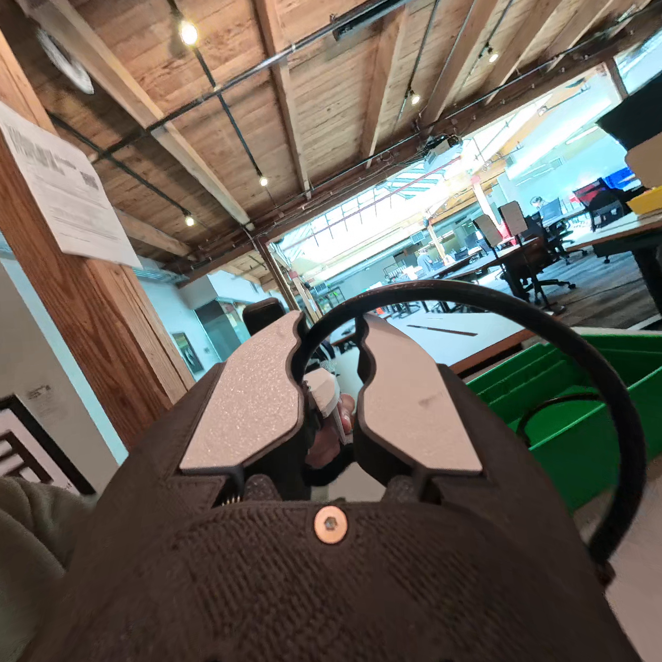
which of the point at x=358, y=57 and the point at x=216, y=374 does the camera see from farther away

the point at x=358, y=57

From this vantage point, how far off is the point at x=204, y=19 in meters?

2.09 m

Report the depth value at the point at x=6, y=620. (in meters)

0.23 m

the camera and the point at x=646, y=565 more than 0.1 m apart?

yep

